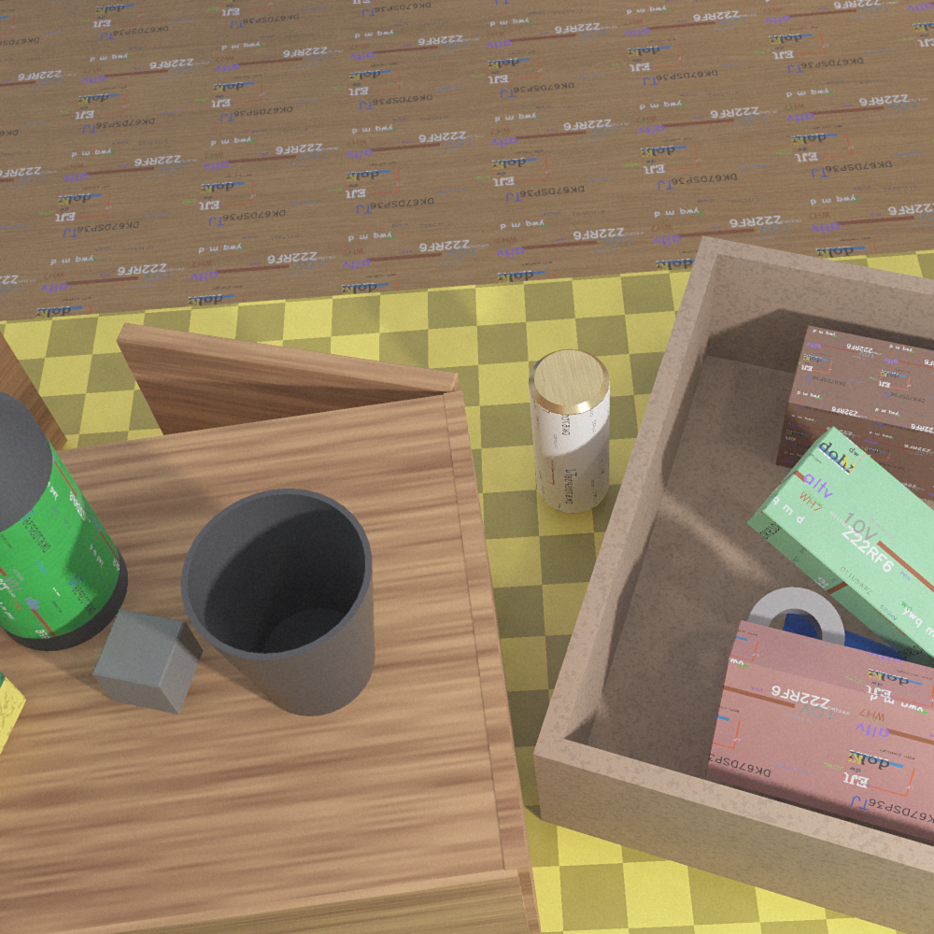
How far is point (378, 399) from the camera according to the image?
2.514ft

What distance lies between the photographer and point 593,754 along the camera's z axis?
2.426 feet

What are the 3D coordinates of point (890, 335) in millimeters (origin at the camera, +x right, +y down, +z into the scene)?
(300, -93, 937)

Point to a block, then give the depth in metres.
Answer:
(148, 661), 0.628 metres

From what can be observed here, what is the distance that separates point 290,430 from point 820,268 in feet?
1.315

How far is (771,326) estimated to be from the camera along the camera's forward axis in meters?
0.971

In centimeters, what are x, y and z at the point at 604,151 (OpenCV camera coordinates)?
(21.8, -49.9, 209.2)

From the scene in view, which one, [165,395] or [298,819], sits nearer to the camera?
[298,819]

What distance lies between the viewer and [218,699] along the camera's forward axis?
0.653 m

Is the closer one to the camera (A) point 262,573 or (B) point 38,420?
(A) point 262,573

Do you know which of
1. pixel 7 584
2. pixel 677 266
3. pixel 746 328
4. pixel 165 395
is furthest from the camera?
pixel 677 266

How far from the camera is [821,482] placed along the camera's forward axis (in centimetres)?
80.0

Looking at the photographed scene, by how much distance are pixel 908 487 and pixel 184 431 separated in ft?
1.645

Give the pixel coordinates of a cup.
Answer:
[287, 597]

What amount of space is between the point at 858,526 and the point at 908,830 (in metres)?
0.177

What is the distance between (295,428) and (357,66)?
165.5cm

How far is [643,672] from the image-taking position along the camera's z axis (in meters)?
0.888

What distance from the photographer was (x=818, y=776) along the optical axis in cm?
75.5

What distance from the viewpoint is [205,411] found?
0.828m
